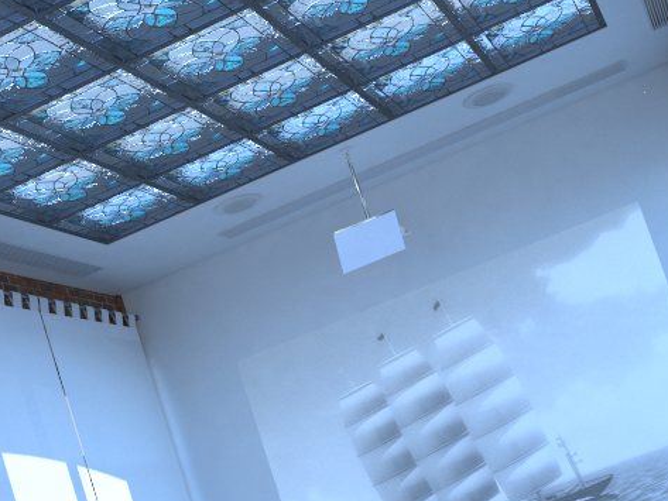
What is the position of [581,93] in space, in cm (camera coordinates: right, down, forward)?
(185, -117, 944)

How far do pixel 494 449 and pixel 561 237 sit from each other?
1.69 m

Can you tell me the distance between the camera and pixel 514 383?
9.44m

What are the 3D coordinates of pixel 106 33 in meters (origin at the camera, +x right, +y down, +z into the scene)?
(-1.10, -1.05, 6.49)

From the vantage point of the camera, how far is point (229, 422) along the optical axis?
33.6 feet

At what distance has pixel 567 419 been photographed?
30.4 feet

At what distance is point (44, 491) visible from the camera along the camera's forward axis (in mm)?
8394

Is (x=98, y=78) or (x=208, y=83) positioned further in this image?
(x=208, y=83)

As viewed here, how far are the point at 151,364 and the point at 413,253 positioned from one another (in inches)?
95.1

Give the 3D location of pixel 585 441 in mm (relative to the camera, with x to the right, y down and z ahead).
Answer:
(1879, 1418, 9180)

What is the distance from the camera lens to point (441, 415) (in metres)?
9.61

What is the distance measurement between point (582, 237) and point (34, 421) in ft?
13.7

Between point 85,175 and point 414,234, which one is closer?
point 85,175

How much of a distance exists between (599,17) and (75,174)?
3.46 m

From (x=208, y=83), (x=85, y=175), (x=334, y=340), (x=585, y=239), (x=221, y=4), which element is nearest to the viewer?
(x=221, y=4)

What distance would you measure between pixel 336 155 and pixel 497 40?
1606 millimetres

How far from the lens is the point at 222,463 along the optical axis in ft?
33.5

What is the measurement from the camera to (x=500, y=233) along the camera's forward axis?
9.66m

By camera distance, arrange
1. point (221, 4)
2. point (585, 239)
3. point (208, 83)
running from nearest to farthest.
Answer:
point (221, 4)
point (208, 83)
point (585, 239)

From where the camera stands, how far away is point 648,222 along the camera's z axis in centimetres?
926

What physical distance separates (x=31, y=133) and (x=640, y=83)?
4.55 m

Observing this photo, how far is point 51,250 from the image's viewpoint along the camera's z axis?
9.17 m

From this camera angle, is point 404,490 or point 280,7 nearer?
point 280,7
